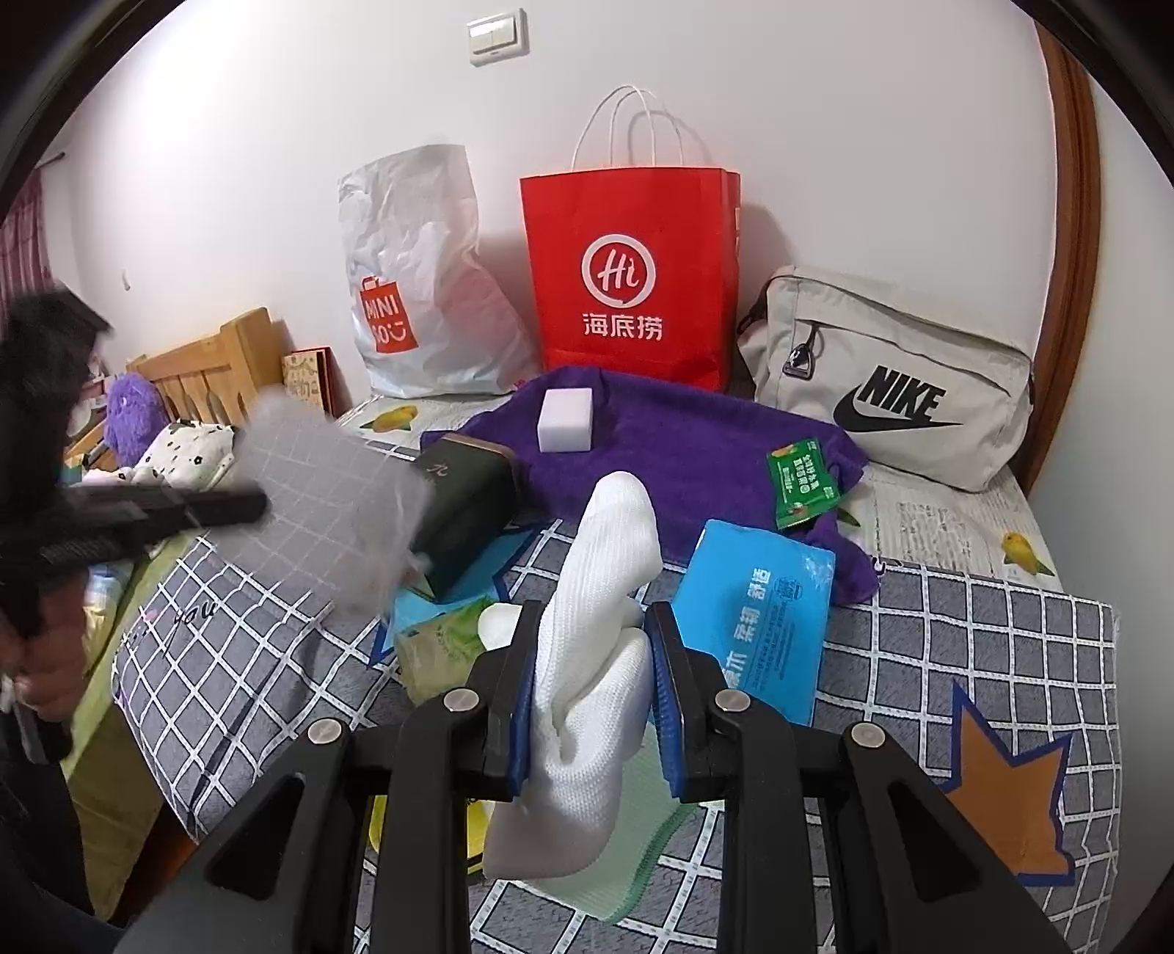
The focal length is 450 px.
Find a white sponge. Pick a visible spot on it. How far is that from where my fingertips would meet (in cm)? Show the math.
Where the fingertips would meet: pixel (600, 624), depth ~ 12.9 cm
White sponge: pixel (566, 419), depth ~ 43.3 cm
Forward = object depth - fingertip depth = 43.3 - 12.9 = 30.4 cm
Right of the fingertips ~ -3.0 cm
Down from the fingertips ~ -11.4 cm
Distance = sqrt(forward**2 + right**2 + down**2) = sqrt(30.4**2 + (-3.0)**2 + (-11.4)**2) = 32.6 cm
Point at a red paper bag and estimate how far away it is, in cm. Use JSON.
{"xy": [632, 279], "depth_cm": 44.7}
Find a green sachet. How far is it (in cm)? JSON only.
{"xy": [800, 485], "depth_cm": 35.5}
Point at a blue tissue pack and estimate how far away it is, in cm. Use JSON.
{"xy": [764, 610], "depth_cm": 22.1}
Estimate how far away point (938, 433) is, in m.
0.360
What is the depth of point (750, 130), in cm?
38.9
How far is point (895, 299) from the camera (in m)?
0.367
